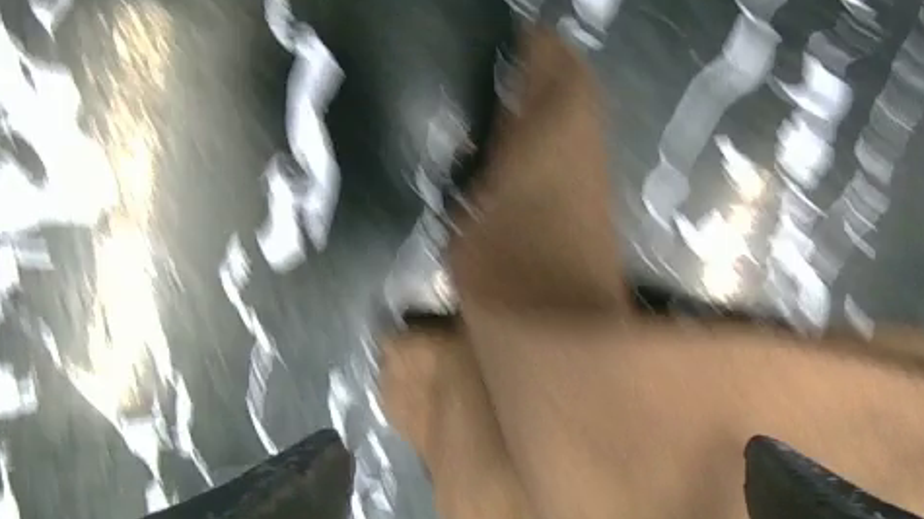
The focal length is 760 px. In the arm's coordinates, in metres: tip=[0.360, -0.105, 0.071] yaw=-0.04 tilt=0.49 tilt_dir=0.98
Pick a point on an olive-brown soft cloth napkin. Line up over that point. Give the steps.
Olive-brown soft cloth napkin: at (580, 426)
Going straight down, the gripper lands at: (501, 353)
Gap right in the picture: about 0.019 m
Gap up in the picture: about -0.021 m
Picture right, in the arm's axes = (cos(yaw), sin(yaw)) = (cos(-0.04), sin(-0.04)) = (0.999, -0.040)
Picture up, in the arm's axes = (-sin(yaw), cos(yaw)) = (0.040, 0.999)
Move = gap right * picture right + gap up * picture up = 0.019 * (0.999, -0.040) + (-0.021) * (0.040, 0.999) = (0.018, -0.022) m
New position = tip + move = (0.360, -0.105) + (0.018, -0.022) = (0.378, -0.127) m
Distance to move = sqrt(0.018^2 + (-0.022)^2) = 0.028 m
Lined up before moving (within 0.02 m)? 0.028 >= 0.02, so no
